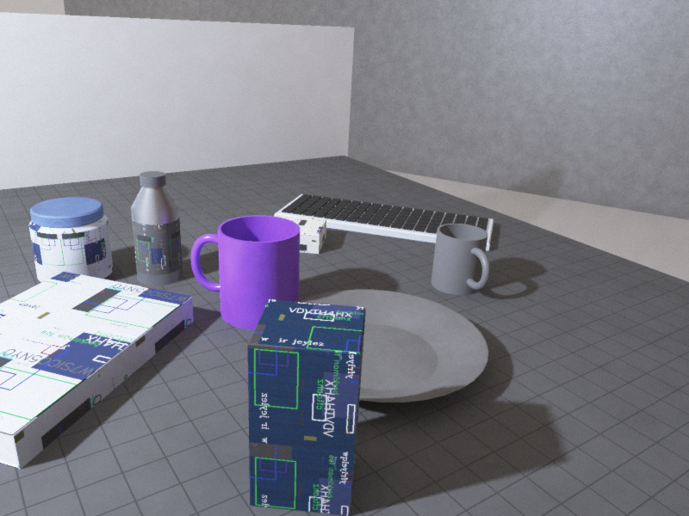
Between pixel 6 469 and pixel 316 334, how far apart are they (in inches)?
10.45

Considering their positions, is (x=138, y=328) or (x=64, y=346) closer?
(x=64, y=346)

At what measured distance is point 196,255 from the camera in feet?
2.220

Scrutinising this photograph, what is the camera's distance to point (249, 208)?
3.468ft

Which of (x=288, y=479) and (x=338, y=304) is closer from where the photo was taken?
(x=288, y=479)

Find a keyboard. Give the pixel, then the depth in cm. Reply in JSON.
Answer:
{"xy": [380, 218], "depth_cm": 99.0}

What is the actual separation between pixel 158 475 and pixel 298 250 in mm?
289

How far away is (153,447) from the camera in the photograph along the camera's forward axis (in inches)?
18.54

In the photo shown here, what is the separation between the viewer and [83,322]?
0.587 m

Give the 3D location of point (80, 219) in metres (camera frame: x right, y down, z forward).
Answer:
(-0.313, -0.046, 0.699)

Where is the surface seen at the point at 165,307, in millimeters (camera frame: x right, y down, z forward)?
(-190, 53, 624)

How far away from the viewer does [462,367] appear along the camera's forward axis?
1.887ft

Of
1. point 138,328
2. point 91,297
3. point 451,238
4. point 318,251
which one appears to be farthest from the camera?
point 318,251

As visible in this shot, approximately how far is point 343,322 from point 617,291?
54.5cm

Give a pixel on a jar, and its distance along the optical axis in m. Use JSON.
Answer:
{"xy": [71, 238], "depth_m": 0.697}

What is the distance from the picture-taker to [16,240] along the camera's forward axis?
2.830ft

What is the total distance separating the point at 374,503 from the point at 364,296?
302 millimetres

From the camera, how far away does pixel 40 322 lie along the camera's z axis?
583 millimetres

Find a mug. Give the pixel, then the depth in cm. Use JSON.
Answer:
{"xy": [460, 260], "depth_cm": 74.5}

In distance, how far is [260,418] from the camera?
390 millimetres
